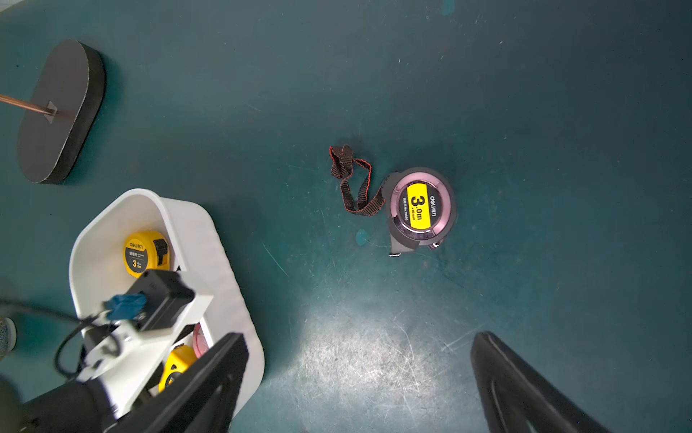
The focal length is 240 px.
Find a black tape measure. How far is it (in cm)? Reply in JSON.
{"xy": [416, 193], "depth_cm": 19.8}
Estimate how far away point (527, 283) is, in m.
0.203
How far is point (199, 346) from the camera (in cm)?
26.4
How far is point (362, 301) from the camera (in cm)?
24.3
